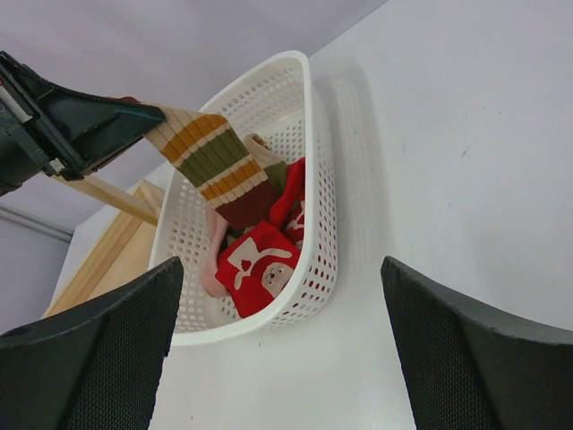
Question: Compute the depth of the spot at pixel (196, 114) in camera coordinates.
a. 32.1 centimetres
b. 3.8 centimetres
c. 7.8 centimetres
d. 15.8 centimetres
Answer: a.

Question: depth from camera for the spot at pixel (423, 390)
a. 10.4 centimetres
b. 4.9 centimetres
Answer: a.

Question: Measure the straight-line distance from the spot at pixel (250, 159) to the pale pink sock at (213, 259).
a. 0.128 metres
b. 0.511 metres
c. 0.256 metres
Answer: a.

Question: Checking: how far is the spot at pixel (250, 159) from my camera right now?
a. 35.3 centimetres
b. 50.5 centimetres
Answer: a.

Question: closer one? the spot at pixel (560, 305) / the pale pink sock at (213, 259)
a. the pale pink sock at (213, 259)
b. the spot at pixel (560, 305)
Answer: b.

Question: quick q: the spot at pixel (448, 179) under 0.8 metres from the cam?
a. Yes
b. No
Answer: a.

